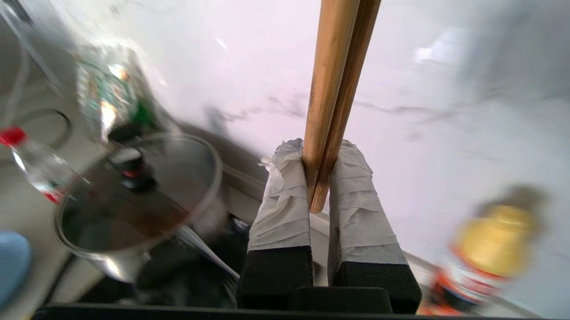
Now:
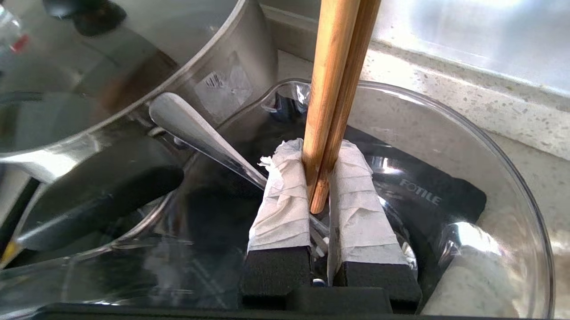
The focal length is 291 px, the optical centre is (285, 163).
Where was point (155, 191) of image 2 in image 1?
[180, 272]
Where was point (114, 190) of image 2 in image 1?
[167, 272]
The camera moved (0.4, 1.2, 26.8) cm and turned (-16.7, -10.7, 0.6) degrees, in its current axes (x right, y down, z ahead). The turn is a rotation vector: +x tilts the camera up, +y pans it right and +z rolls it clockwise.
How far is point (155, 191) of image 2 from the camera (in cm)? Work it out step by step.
In image 1: (180, 272)
Lens distortion: small
Without the rotation = (180, 272) rotated by (16.7, 10.7, -0.6) degrees = (243, 180)
Shift in x = 243 - 155 = 88 px
Pixels from centre = 243 - 285 = -42 px
Depth = (focal length · move right - pixels from centre · move ahead) / shift = (291 · 0.4 - (-42) · 26.8) / 88 = (116.4 - (-1125.6)) / 88 = 1242 / 88 = 14.1 cm
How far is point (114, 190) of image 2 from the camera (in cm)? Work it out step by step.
In image 1: (167, 272)
Lens distortion: small
Without the rotation = (167, 272) rotated by (16.7, 10.7, -0.6) degrees = (232, 180)
Shift in x = 232 - 114 = 118 px
Pixels from centre = 232 - 285 = -53 px
Depth = (focal length · move right - pixels from centre · move ahead) / shift = (291 · 0.4 - (-53) · 26.8) / 118 = (116.4 - (-1420.4)) / 118 = 1536.8 / 118 = 13.0 cm
